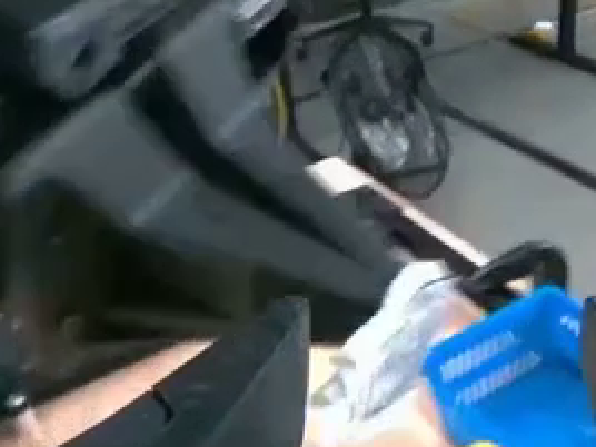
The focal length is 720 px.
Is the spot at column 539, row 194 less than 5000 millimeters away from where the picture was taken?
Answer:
Yes
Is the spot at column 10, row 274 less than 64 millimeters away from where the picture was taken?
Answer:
No
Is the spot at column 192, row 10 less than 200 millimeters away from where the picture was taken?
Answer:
Yes
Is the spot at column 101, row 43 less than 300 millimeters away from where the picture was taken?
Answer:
Yes
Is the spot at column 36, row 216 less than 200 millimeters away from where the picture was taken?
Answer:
Yes
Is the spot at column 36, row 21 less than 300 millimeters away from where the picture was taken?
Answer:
Yes
